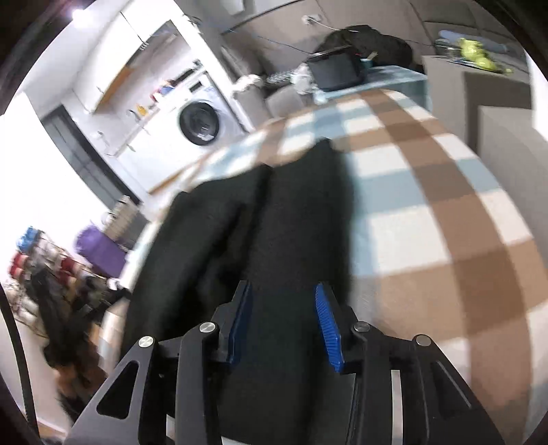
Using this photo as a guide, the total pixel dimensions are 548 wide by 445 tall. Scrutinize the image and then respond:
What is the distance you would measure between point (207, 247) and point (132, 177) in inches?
133.29

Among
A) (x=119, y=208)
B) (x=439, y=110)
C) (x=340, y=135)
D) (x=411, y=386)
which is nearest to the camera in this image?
(x=411, y=386)

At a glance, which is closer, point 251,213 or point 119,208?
point 251,213

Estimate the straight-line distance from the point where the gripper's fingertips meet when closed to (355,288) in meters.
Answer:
0.074

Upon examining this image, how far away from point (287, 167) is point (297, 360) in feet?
0.843

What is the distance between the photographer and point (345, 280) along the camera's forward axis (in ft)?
0.575

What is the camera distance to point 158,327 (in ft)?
0.585

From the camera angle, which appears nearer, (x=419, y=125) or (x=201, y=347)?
(x=201, y=347)

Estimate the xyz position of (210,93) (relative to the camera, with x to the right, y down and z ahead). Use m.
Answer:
(-0.699, -1.434, 1.638)

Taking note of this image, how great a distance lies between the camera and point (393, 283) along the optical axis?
152 mm

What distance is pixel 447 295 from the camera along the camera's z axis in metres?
0.120

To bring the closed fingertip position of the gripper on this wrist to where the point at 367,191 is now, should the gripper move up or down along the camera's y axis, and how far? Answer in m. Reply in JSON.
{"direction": "up", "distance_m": 0.091}

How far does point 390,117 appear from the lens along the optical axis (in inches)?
12.47

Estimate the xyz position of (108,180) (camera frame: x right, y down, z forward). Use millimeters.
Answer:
(-2556, -842, 2249)

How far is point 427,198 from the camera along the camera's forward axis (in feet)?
0.600

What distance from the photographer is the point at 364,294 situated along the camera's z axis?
0.160 meters

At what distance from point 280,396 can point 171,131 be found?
2.669 metres

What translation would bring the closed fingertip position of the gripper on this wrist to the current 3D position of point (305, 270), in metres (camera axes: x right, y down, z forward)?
(0.021, -0.007, 0.052)

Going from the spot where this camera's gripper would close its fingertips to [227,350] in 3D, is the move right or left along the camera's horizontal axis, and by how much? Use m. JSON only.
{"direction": "left", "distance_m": 0.021}

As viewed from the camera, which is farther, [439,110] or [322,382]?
[439,110]

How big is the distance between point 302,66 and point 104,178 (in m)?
2.964

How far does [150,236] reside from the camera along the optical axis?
417mm

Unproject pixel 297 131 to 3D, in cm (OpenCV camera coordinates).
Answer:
(3.8, -23.6, 42.3)

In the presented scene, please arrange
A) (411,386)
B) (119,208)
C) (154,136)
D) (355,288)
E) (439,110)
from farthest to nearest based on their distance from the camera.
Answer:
(154,136)
(119,208)
(439,110)
(355,288)
(411,386)

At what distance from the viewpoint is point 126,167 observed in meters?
2.447

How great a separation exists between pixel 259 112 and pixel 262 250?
1766 mm

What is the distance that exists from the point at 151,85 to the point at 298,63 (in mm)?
2111
